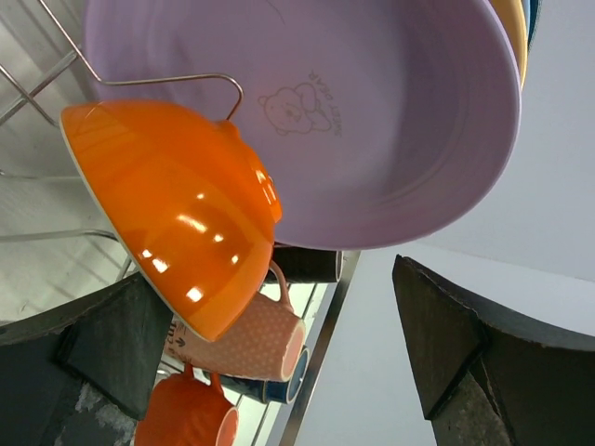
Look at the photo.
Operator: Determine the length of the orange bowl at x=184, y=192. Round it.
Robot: 9 centimeters
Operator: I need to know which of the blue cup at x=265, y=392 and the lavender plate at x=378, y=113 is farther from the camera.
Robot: the blue cup
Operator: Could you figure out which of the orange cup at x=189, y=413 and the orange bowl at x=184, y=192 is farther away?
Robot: the orange cup
